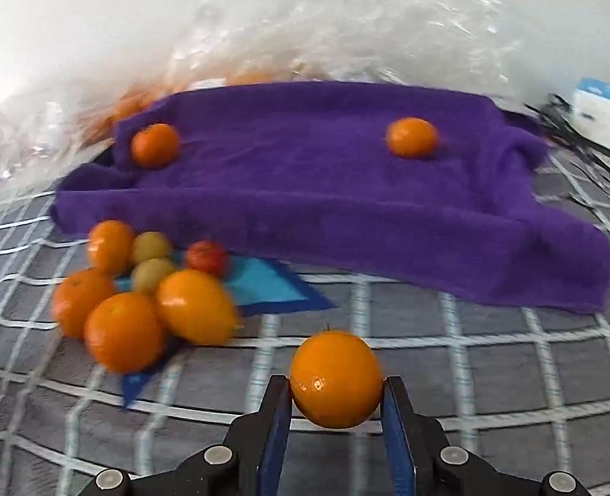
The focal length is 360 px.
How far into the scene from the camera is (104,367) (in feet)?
0.512

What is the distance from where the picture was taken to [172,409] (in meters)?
0.137

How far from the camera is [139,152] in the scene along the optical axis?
0.284 meters

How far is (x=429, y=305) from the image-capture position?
0.539 feet

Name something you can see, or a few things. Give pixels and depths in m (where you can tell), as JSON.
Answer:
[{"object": "white box", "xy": [609, 114], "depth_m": 0.272}, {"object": "purple towel", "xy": [329, 194]}]

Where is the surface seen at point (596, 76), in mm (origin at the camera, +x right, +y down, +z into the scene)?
(423, -280, 371)

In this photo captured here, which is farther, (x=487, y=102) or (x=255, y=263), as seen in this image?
(x=487, y=102)

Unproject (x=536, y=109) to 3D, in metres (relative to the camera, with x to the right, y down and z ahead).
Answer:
(0.275, -0.180, 0.358)

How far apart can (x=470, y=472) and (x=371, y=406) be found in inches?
1.62

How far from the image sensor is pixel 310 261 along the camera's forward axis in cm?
19.1

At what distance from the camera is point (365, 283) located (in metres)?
0.180

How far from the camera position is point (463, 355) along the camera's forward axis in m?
0.141

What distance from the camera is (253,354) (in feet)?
0.514

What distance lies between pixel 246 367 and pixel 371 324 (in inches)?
2.34

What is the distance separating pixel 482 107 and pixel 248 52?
0.940ft

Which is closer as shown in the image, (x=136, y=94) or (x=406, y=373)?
(x=406, y=373)

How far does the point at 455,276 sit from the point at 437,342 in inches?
1.36

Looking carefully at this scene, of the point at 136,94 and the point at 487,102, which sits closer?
the point at 487,102
